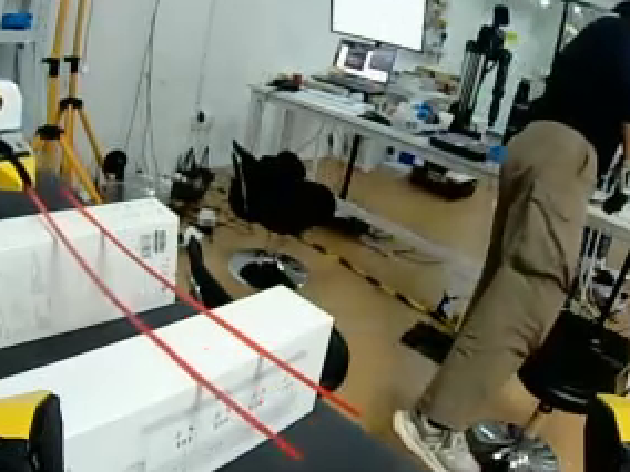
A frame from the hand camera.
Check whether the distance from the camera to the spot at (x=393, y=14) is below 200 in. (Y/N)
Y

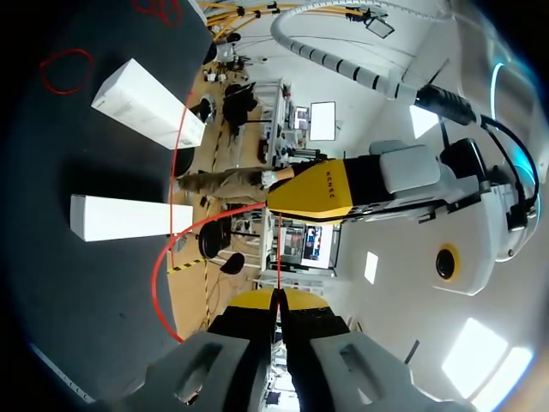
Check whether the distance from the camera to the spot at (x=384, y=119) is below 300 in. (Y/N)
Y

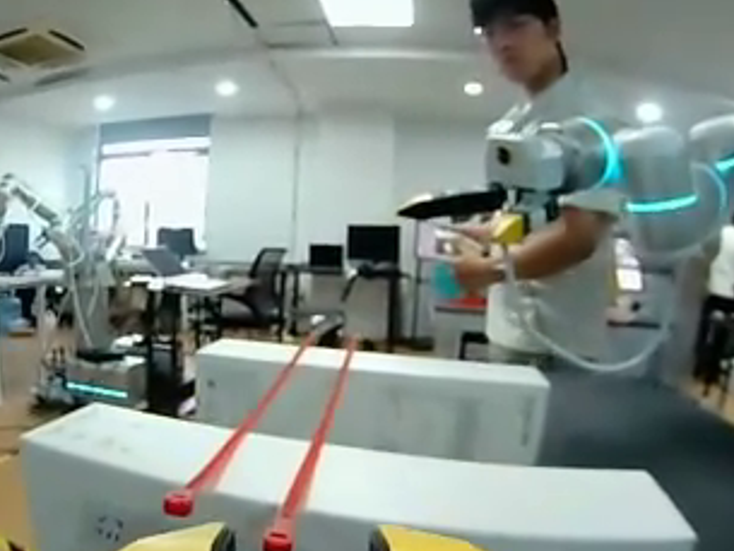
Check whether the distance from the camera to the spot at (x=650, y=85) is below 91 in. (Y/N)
N

